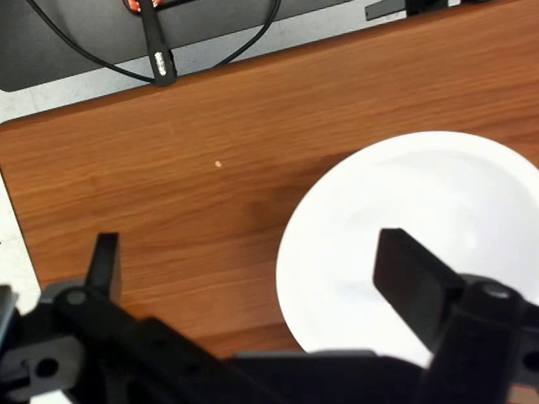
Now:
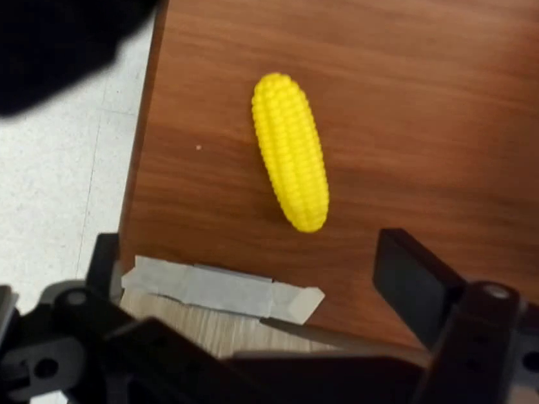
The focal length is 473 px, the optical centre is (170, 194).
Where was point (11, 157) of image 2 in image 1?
[21, 291]
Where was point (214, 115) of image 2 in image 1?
hidden
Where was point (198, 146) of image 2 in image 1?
hidden
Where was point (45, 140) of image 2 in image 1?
hidden
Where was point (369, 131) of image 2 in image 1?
[189, 321]
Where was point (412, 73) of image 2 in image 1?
[194, 286]
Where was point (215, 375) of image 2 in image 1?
on the gripper
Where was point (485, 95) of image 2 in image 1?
[237, 281]
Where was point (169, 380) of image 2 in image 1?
on the gripper
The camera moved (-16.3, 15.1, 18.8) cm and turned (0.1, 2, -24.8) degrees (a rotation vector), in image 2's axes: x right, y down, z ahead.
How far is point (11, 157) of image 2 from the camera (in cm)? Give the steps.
Match in image 1: (21, 291)
Lens distortion: small
Without the rotation = (21, 291) rotated by (-0.1, -2, 24.8) degrees = (-25, 217)
Shift in y = 217 - 157 = 60 px
Pixels from centre = 217 - 194 = 23 px
Depth = (focal length * move down - pixels from centre * move ahead) / shift = (473 * 15.1 - 23 * 18.8) / 60 = (7142.3 - 432.4) / 60 = 6709.9 / 60 = 111.8 cm
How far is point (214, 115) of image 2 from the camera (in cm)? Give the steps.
Match in image 1: hidden, so can't triangulate
Depth by eye ~ 27.3 cm
